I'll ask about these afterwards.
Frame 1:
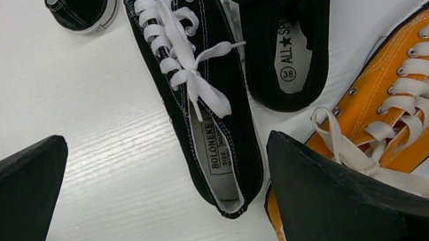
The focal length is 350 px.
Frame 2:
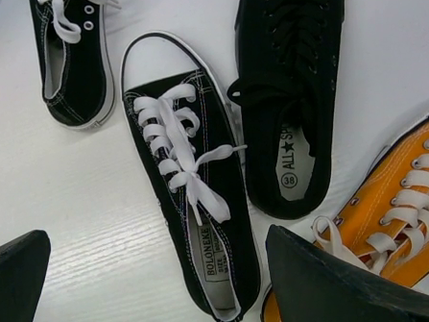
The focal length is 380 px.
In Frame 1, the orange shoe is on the right.
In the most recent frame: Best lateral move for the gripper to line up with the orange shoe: right.
